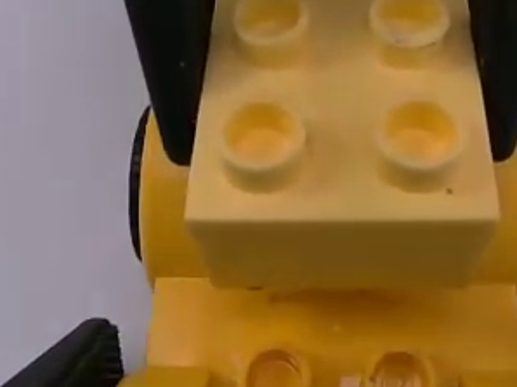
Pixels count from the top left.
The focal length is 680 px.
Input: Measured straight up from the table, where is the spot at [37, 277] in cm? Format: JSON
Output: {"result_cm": 0.0}
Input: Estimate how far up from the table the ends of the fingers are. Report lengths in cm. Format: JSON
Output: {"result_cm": 1.5}
